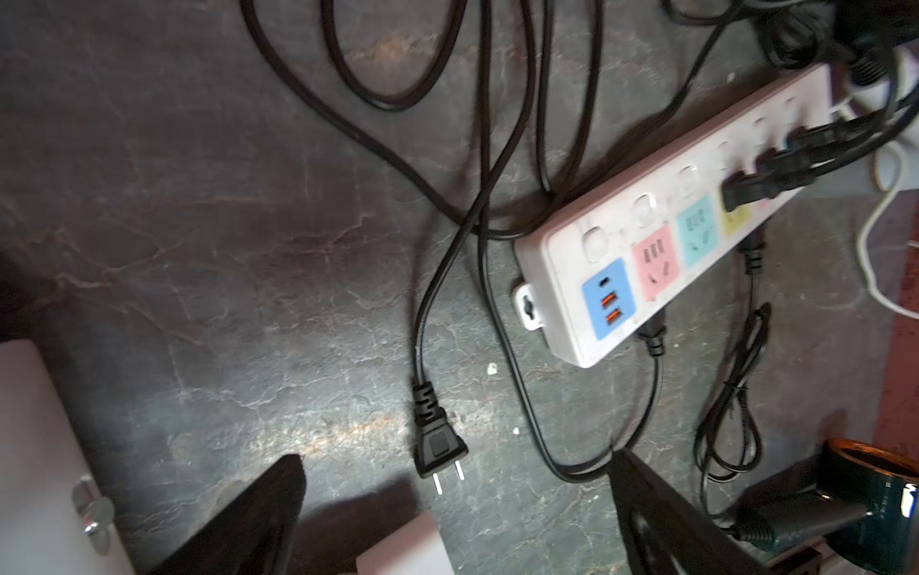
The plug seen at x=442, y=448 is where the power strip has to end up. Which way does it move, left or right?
left

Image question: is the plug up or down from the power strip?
down

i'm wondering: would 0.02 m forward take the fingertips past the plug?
No

